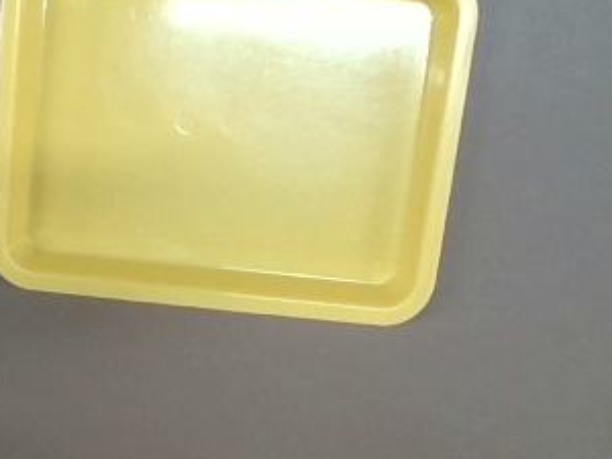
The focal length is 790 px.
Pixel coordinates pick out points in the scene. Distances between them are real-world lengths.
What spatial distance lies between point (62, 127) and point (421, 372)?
336 millimetres

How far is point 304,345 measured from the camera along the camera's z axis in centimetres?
62.3

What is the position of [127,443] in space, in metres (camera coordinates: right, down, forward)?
(-0.144, 0.172, 0.623)

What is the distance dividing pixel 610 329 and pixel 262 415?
11.05 inches

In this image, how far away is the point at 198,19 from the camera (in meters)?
0.567

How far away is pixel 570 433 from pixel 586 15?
0.326 meters

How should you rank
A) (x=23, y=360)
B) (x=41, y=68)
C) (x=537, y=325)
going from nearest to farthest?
(x=41, y=68)
(x=23, y=360)
(x=537, y=325)

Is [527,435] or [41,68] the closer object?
[41,68]

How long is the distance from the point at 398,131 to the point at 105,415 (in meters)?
0.317

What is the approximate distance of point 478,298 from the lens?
63.2cm

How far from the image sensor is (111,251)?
0.591 meters

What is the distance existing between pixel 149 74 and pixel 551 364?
0.385 meters

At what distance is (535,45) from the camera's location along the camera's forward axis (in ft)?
1.964

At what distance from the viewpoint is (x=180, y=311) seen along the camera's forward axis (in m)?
0.606

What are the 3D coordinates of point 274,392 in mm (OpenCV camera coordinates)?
(-27, 129, 628)

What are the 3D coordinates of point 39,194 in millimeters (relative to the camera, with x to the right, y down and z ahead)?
(-201, -26, 577)

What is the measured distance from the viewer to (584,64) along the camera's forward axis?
1.988 ft

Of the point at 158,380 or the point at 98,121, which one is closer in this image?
the point at 98,121

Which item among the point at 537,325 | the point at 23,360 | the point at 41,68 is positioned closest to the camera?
the point at 41,68

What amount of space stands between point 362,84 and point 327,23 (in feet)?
0.169

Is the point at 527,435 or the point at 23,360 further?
the point at 527,435

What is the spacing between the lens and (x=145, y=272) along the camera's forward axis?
588 mm

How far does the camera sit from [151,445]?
0.625 metres
